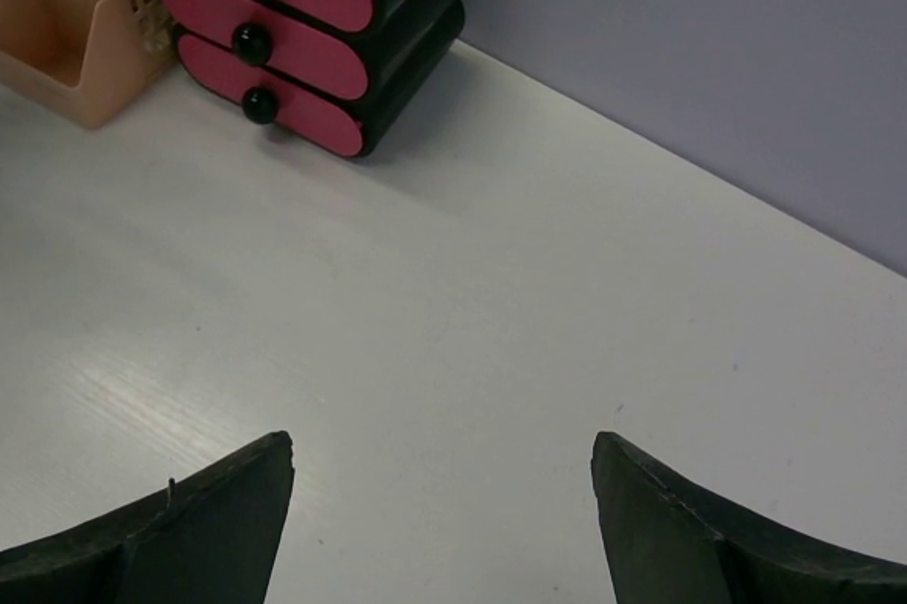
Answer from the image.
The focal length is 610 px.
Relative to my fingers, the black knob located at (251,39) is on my left.
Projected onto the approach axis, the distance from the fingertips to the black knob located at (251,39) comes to 38.9 cm.
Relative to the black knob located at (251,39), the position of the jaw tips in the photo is lower.
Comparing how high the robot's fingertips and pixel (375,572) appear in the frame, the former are higher.
